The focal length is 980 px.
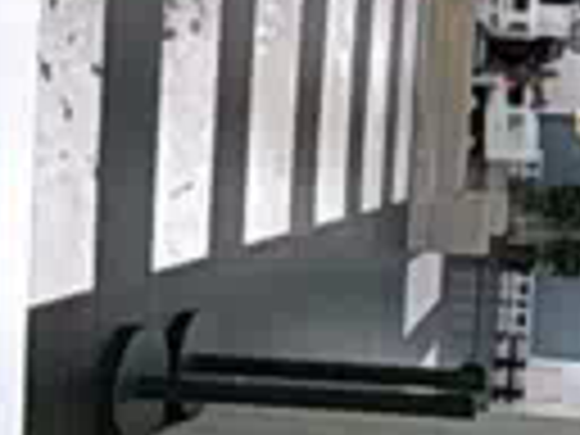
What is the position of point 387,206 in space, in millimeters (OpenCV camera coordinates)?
(594, -67, 5935)

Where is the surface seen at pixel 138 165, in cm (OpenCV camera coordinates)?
(-36.0, -13.1, 264.7)

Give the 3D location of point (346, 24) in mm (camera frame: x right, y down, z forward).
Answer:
(270, -878, 4554)

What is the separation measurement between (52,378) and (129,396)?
34.3cm

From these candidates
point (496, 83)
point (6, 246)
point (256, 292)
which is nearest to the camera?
point (6, 246)

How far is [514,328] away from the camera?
11.945 metres

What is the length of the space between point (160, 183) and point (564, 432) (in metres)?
1.340

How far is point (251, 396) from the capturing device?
2.599m

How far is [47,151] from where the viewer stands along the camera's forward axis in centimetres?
222.2

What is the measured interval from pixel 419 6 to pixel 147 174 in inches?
162.02

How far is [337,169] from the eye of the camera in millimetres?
4655

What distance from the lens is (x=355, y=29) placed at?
4763 millimetres

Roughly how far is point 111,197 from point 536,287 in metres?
10.447

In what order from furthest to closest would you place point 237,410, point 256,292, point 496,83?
point 496,83 → point 256,292 → point 237,410

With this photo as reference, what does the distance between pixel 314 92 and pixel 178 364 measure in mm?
1666

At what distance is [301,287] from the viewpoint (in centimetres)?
421.7

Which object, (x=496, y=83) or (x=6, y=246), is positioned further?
(x=496, y=83)

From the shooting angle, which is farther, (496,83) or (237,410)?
(496,83)

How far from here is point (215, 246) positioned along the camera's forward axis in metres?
3.207

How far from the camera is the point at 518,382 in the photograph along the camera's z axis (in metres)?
11.906

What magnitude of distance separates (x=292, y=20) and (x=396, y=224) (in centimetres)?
278.3

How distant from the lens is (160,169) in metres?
2.764
